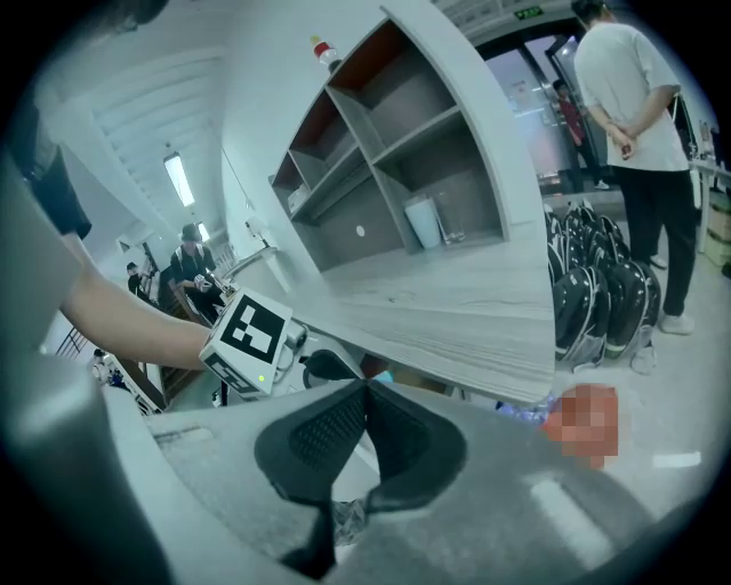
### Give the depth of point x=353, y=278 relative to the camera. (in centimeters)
Approx. 55.6 centimeters.

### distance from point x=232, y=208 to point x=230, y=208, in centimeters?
Approx. 21.6 centimeters.

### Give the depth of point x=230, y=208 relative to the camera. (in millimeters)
Approx. 2217 millimeters.

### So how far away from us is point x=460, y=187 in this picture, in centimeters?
Approx. 39.4 centimeters.

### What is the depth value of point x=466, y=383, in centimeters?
Approx. 12.5 centimeters.

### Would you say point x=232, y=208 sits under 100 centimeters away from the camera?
No.

